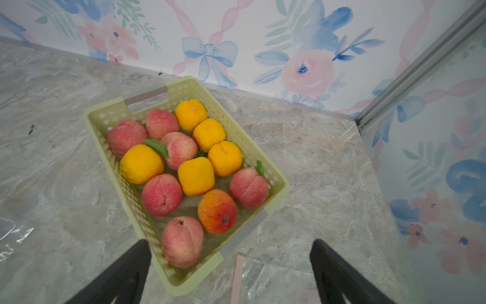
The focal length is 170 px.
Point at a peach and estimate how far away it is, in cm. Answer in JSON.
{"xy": [182, 245], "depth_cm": 23.1}
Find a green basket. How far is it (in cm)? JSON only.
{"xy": [104, 116], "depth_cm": 29.5}
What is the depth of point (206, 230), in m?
0.298
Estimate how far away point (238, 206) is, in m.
0.331
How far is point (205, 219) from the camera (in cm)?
26.6
